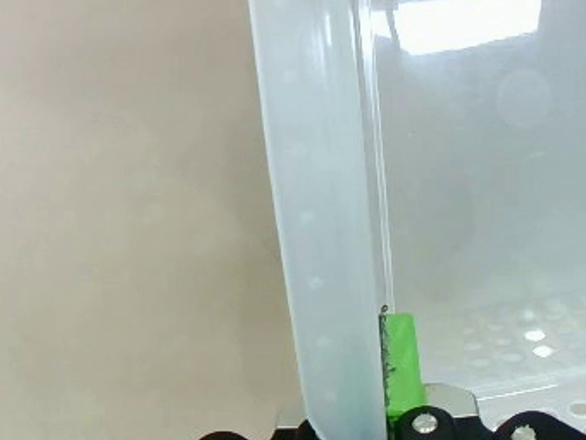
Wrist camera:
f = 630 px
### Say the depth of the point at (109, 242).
205 millimeters

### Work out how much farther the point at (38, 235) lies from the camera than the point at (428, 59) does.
43 millimeters

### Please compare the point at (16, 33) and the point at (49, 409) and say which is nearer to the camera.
the point at (16, 33)

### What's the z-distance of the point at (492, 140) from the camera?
172 millimeters

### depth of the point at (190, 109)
184 millimeters

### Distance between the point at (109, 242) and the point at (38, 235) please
27 millimeters

